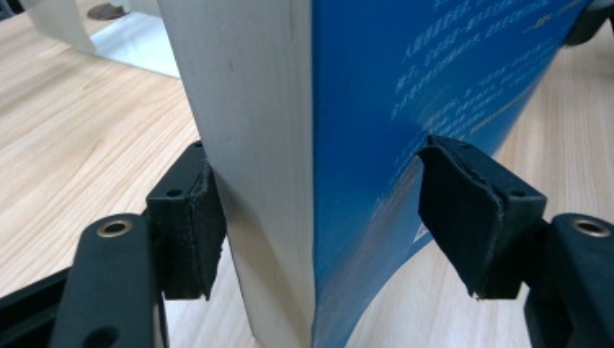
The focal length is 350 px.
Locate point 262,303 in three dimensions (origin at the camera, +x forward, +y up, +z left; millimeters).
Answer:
(116, -42, 15)

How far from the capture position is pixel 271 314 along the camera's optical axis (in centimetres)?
11.5

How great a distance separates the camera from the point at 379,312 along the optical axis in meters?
0.18

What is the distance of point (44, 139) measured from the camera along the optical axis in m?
0.25

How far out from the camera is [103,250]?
0.205 ft

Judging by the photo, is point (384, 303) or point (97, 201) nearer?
point (384, 303)

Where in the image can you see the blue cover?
(415, 72)

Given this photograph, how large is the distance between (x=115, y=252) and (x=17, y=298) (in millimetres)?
18

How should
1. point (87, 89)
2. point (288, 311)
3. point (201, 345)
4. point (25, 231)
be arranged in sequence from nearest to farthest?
point (288, 311), point (201, 345), point (25, 231), point (87, 89)

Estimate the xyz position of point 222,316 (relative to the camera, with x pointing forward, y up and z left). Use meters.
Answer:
(0.172, -0.069, 0.041)

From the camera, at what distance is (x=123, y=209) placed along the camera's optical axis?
0.21m

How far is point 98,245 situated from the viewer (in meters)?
0.06

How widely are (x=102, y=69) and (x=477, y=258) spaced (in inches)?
13.48

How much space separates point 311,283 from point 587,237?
5.4 centimetres

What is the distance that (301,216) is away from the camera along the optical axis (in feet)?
0.22

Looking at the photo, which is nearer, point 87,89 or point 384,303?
point 384,303

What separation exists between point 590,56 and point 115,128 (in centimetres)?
43.6

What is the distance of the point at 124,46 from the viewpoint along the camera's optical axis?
1.108ft
